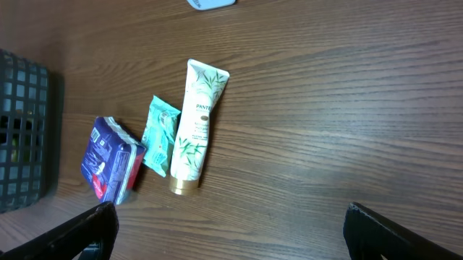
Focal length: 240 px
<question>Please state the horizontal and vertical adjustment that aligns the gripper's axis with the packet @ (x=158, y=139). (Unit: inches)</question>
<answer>5.2 inches to the left / 4.8 inches down.</answer>
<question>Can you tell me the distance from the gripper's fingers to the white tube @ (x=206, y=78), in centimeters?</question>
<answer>Around 29.7 centimeters.</answer>
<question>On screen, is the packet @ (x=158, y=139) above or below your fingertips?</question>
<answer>Above.</answer>
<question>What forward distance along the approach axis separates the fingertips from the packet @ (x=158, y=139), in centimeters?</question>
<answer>Around 30.6 centimeters.</answer>
